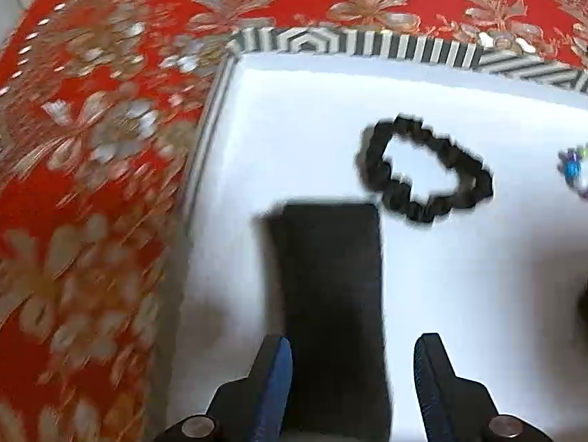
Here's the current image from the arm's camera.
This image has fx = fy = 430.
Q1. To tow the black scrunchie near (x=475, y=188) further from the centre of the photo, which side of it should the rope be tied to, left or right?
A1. right

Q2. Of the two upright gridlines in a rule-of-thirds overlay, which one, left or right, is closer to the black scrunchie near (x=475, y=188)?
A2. right

